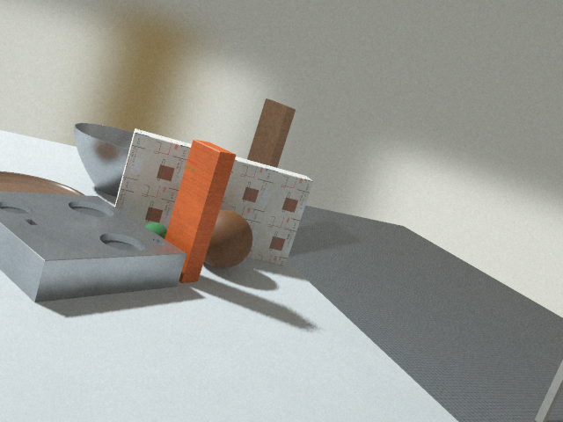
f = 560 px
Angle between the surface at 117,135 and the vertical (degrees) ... 16
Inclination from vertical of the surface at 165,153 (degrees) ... 0
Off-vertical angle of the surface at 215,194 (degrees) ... 0
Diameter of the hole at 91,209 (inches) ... 1.8
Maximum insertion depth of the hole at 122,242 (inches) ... 0.3
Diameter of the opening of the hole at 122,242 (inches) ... 1.6
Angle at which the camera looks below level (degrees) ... 12
